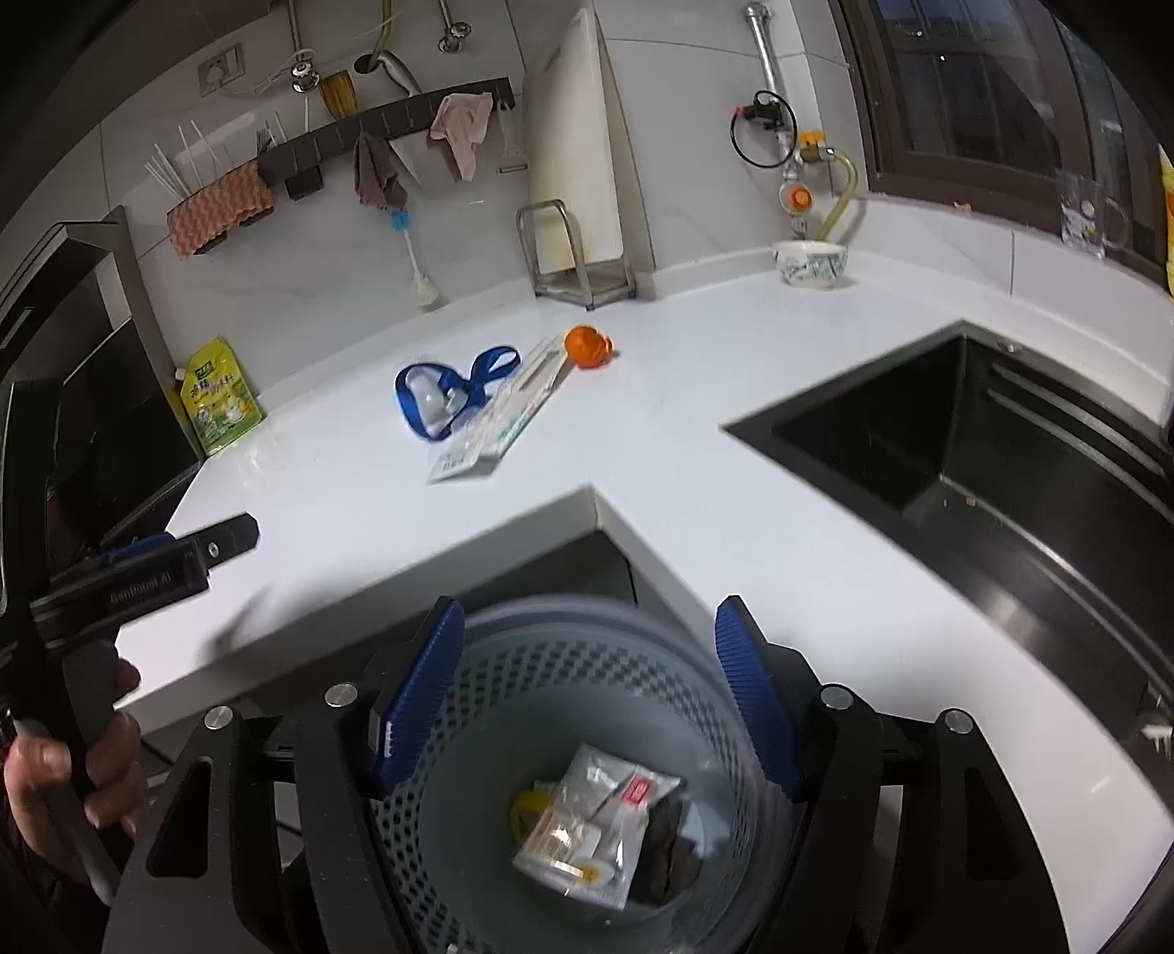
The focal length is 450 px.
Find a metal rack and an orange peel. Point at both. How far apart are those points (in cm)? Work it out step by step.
Metal rack: at (580, 257), depth ≈ 54.9 cm
Orange peel: at (588, 347), depth ≈ 40.3 cm
Gap across the image ≈ 18.7 cm
Depth gap = 54.9 − 40.3 = 14.6 cm
Total distance = √(gap across the image² + depth gap²) = √(18.7² + 14.6²) = 23.7 cm
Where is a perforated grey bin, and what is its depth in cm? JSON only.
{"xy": [514, 676], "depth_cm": 32.4}
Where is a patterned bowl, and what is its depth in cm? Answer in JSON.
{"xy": [811, 265], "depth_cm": 49.1}
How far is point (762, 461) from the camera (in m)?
0.26
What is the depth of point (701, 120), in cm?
46.4
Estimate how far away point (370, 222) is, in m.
0.57
